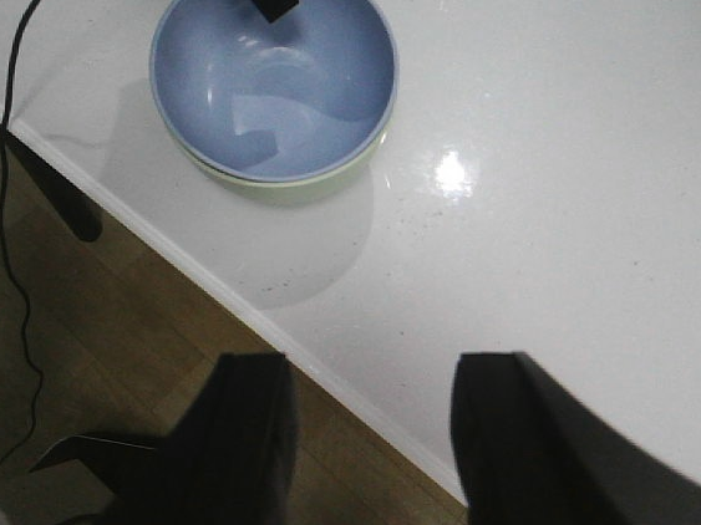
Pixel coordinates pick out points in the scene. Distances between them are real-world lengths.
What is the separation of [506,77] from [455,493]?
276 mm

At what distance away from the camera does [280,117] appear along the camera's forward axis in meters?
0.387

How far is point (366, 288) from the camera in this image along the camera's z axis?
361 millimetres

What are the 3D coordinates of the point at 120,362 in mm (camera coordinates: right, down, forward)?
(-422, 183, 1148)

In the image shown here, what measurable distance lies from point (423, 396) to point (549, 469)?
257 millimetres

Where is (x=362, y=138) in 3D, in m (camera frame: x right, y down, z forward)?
(0.007, -0.074, 0.361)

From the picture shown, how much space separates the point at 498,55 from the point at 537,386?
1.270 ft

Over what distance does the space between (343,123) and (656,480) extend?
12.93 inches

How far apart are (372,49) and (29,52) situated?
25.3 centimetres

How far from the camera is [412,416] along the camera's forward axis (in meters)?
0.331

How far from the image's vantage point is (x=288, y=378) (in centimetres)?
10.4

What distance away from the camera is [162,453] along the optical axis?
0.279 ft

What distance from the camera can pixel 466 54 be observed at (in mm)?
436

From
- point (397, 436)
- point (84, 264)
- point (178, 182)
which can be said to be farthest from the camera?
point (84, 264)

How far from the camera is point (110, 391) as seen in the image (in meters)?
1.126

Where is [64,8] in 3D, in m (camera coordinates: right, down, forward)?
(-0.211, -0.188, 0.452)

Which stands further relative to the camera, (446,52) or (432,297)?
(446,52)

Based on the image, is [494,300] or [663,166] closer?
[494,300]

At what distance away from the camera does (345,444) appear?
110.2cm

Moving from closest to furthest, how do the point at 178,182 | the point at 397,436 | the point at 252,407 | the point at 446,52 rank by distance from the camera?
1. the point at 252,407
2. the point at 397,436
3. the point at 178,182
4. the point at 446,52

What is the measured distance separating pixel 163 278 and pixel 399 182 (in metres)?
0.916

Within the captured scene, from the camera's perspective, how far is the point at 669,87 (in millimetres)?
423

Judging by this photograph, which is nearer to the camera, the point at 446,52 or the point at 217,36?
the point at 217,36
